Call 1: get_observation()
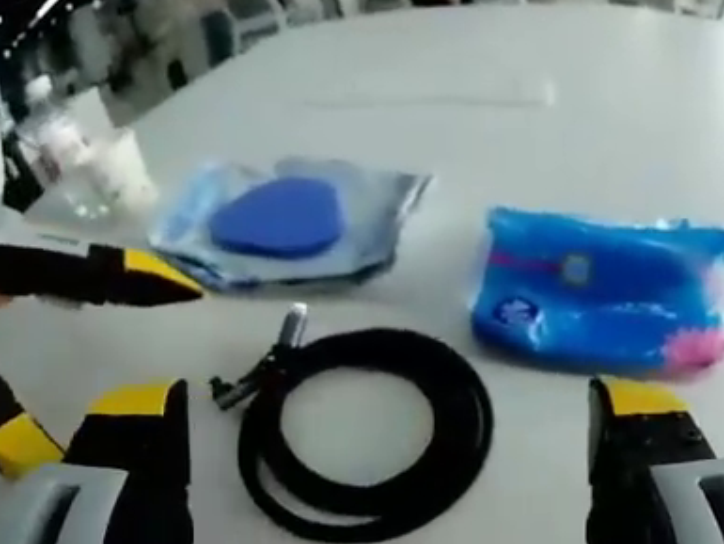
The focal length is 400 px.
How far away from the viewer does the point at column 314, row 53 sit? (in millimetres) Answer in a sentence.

The point at column 314, row 53 sits about 683 mm away.

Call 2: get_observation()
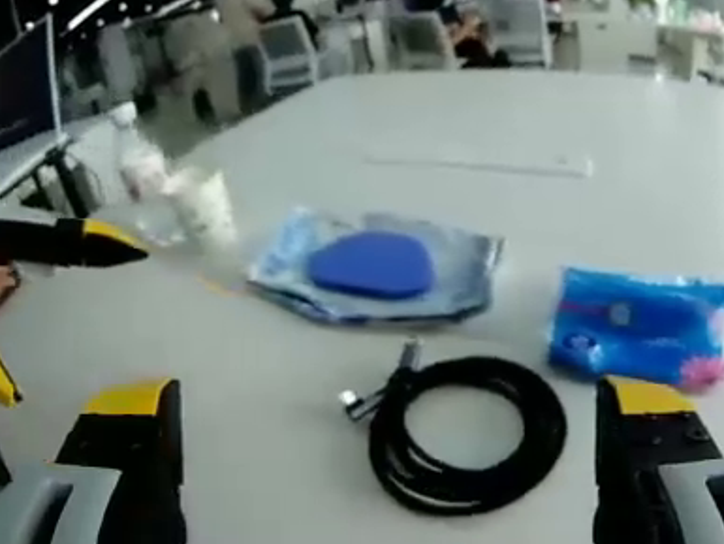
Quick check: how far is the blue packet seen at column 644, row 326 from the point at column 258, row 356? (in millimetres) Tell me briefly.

Roughly 274 mm in a straight line.

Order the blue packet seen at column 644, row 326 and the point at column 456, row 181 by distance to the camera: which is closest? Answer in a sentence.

The blue packet seen at column 644, row 326 is the nearer one.

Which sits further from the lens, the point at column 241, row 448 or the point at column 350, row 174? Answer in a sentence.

It's the point at column 350, row 174.

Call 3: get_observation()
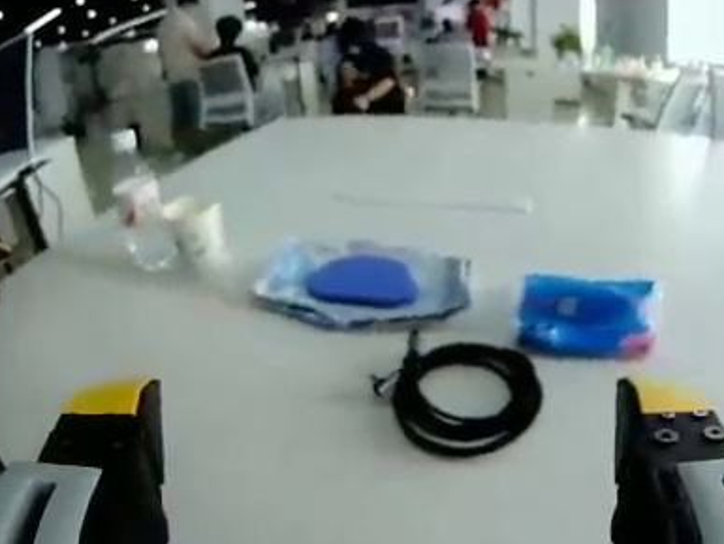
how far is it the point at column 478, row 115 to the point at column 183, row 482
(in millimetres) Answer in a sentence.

The distance is about 3230 mm.

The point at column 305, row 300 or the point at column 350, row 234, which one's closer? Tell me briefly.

Closer: the point at column 305, row 300

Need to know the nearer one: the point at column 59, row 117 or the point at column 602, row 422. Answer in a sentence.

The nearer one is the point at column 602, row 422.

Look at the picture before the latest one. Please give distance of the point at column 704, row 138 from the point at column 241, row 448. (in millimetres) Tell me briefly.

Approximately 705 mm.

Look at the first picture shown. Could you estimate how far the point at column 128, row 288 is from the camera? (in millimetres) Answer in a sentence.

That's 187 mm.

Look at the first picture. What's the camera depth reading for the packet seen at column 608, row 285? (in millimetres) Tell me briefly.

Close to 166 mm.

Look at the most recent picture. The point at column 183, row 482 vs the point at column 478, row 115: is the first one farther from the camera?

No.

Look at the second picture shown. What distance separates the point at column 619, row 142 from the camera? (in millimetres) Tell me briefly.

Estimated at 462 mm.

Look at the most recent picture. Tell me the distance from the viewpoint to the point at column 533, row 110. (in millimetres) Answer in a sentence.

I'd estimate 2766 mm.

